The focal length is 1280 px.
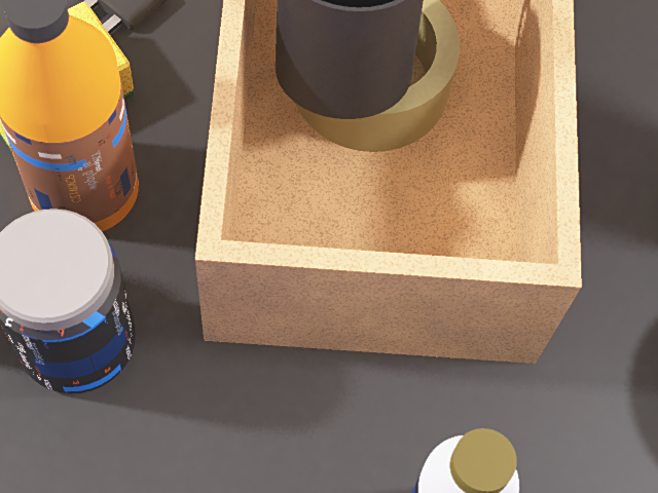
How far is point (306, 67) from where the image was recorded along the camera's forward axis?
0.729m

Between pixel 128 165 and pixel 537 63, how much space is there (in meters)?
0.253

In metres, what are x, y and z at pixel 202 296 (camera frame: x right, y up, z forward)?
(-0.070, -0.027, 0.700)

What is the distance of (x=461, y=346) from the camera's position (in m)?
0.749

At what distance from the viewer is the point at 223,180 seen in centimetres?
67.4

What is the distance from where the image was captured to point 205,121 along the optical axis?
2.709 feet

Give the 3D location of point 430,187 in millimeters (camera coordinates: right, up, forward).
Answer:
(64, 38, 811)

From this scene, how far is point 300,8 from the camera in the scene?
69.9cm

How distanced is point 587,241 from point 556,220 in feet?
0.443

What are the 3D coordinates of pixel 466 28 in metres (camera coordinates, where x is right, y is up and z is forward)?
(0.093, 0.148, 0.863)

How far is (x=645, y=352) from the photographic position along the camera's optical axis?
77.5cm

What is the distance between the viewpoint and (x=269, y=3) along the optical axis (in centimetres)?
86.3

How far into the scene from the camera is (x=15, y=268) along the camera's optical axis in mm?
653

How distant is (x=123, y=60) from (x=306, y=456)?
27.1cm

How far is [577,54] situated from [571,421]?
0.259m

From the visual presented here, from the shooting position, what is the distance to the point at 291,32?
72.0cm
